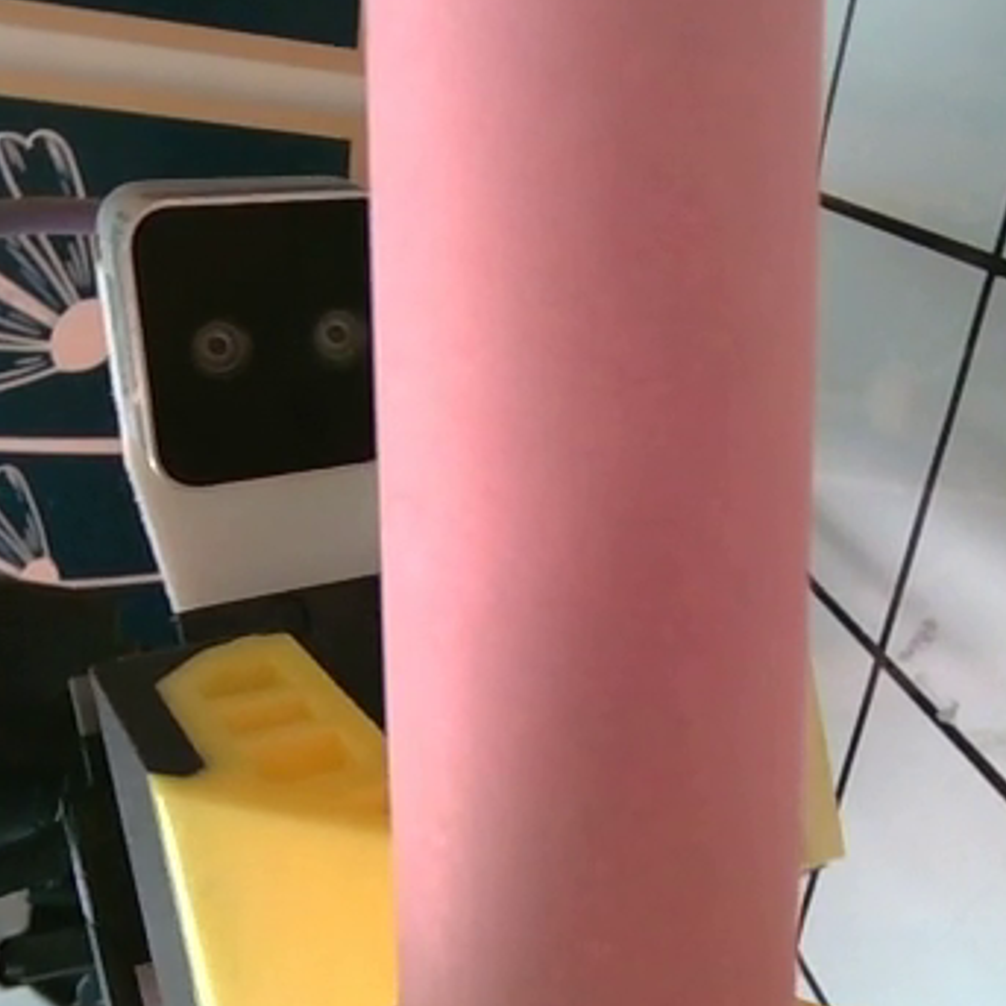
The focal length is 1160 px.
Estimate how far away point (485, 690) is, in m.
0.053
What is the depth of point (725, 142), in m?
0.051
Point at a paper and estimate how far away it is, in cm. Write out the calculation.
Position in the image: (599, 497)
Opposite edges: (385, 610), (805, 610)
Apparent span = 805 − 385 = 420 px
Actual span ≈ 2.0 cm
Depth = focal length × actual span ÷ apparent span = 1160 × 2.0 ÷ 420 = 5.5 cm
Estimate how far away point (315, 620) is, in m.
0.186
